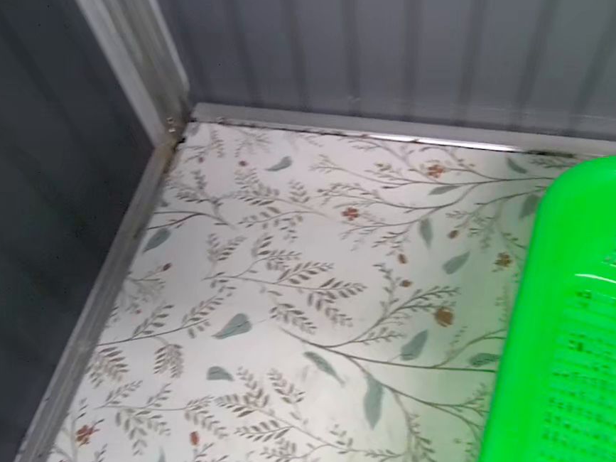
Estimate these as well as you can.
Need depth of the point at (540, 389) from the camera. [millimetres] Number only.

324

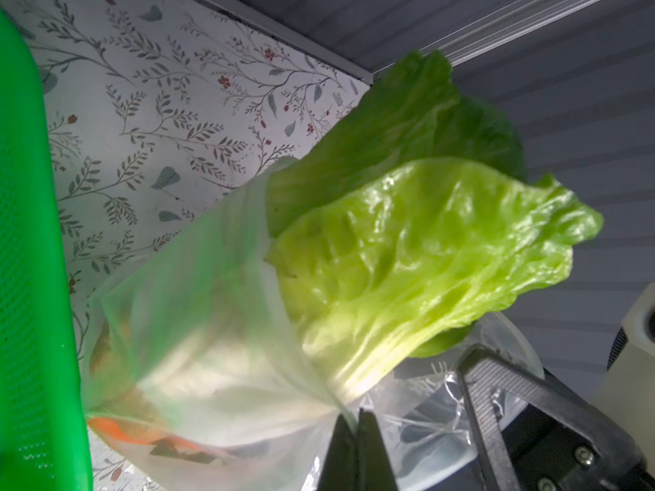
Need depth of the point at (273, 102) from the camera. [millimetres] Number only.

480

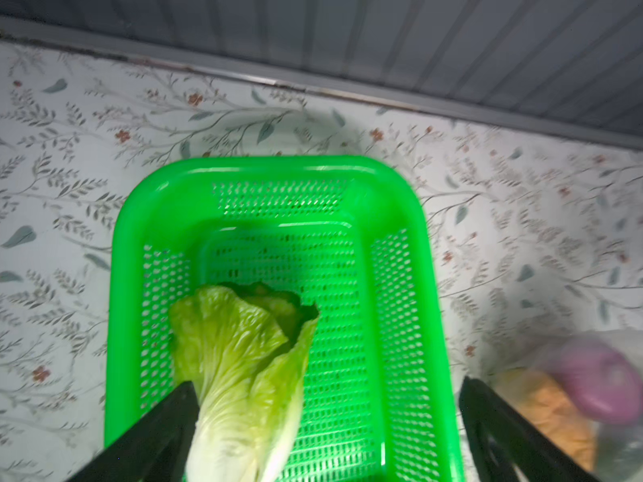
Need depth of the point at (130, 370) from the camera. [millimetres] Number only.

205

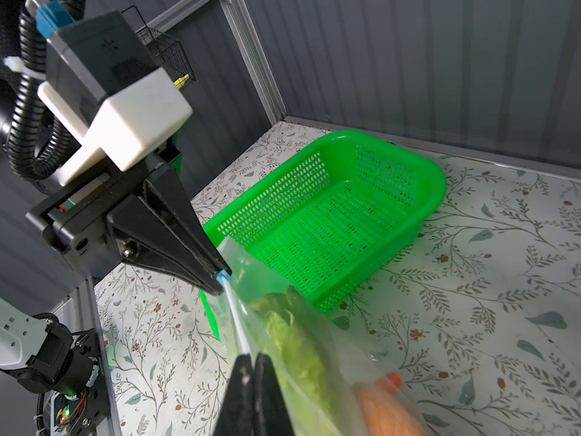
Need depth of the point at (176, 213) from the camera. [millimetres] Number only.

168

